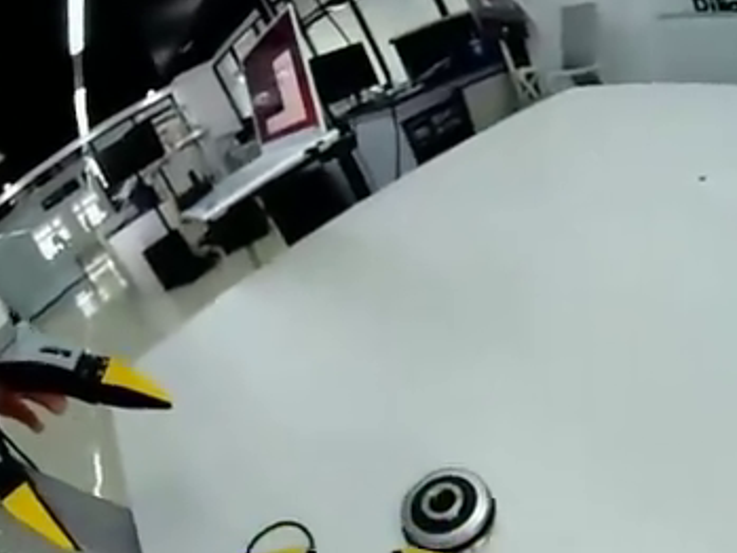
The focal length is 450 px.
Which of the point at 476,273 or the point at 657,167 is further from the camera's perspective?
the point at 657,167

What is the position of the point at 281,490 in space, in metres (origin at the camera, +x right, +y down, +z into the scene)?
(-0.053, 0.129, 0.245)

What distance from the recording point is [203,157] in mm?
4718

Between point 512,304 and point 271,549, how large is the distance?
0.771ft

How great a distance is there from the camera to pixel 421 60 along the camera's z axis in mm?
3164

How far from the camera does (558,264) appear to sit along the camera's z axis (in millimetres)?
342

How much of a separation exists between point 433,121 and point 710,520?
221.9cm

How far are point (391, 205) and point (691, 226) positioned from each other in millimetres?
414

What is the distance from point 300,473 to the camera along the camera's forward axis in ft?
0.826

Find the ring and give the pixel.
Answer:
[281,532]

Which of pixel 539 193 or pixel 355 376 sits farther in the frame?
pixel 539 193

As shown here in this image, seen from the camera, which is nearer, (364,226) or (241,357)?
(241,357)

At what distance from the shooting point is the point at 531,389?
0.242 meters

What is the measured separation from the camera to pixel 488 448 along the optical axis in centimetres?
21.7

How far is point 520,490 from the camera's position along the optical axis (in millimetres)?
186

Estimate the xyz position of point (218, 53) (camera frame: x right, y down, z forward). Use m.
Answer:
(-1.806, -2.815, 4.843)

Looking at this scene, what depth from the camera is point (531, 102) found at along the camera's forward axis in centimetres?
224.4

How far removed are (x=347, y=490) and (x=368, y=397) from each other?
76 millimetres
